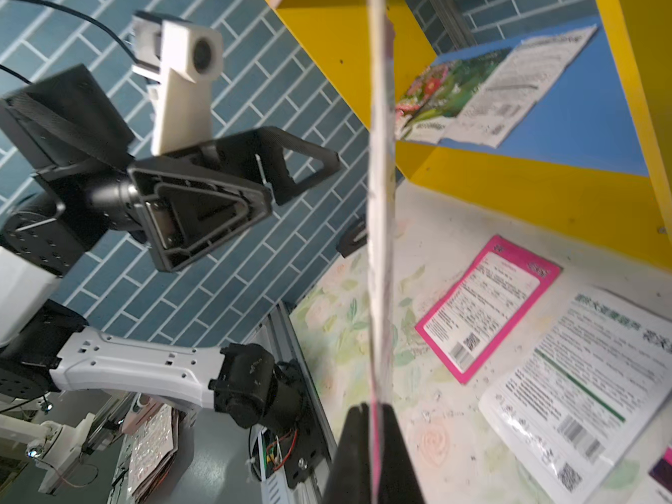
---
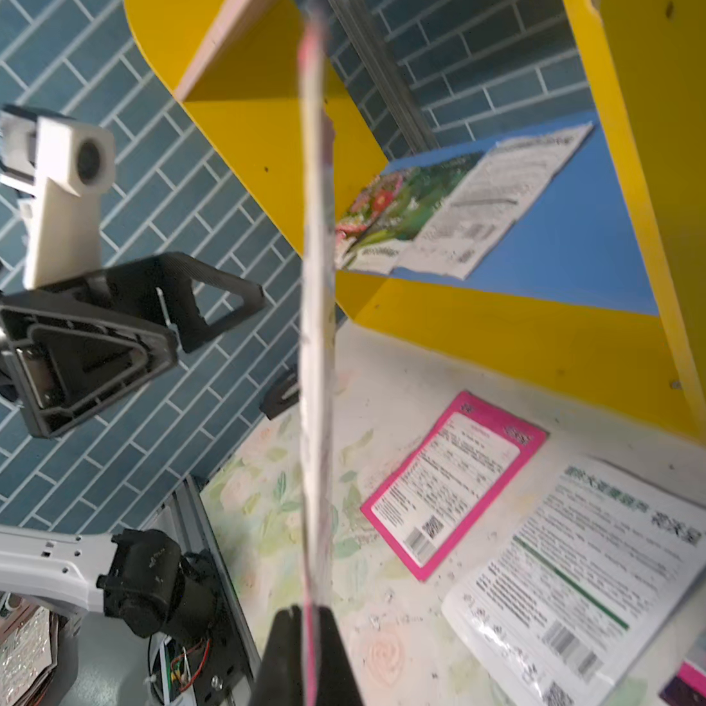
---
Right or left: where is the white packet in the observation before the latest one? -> right
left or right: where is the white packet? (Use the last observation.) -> right
